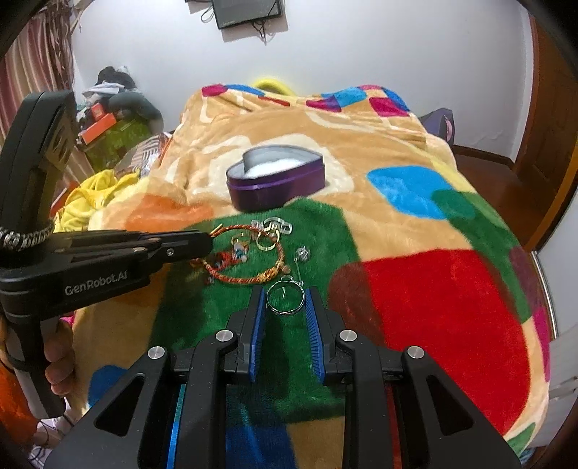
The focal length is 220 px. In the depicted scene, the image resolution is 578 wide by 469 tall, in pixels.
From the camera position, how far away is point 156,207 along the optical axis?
0.222 m

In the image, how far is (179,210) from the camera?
9.23 inches

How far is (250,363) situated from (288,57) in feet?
4.914

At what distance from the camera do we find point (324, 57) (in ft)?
3.269

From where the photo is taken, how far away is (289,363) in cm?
11.0

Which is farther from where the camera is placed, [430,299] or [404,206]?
[404,206]

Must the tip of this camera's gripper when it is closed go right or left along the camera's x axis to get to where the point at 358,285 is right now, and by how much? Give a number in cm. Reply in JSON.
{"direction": "right", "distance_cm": 4.9}

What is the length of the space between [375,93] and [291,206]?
24.95 inches

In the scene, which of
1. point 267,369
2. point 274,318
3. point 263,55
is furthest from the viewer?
point 263,55

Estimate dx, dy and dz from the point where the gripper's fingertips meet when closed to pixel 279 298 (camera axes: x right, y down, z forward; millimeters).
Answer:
(-3, 3, 13)

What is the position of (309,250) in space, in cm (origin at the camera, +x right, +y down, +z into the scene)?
(2.1, 0.9, 16.7)

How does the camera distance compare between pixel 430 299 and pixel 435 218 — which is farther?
pixel 435 218

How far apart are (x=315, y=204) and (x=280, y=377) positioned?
5.52 inches

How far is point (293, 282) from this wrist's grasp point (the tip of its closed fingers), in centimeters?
2.3

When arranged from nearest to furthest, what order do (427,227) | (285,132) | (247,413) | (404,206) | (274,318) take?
(247,413) → (274,318) → (427,227) → (404,206) → (285,132)

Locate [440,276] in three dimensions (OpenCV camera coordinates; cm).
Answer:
(10.9, 2.6, 12.4)

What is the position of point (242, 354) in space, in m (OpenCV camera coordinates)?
(-0.014, 0.041, 0.071)

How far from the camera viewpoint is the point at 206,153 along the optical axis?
13.58 inches

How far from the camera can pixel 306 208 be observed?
0.193 metres

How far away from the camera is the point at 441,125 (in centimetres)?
93.2

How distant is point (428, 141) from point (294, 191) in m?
0.406

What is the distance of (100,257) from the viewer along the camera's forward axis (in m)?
0.077

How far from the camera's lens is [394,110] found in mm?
528

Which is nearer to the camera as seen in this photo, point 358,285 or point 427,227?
point 358,285

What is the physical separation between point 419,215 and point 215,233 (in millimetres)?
186

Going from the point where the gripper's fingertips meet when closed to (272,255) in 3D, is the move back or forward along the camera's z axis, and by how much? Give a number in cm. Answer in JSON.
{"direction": "forward", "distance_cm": 4.2}

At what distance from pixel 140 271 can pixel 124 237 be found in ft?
0.251
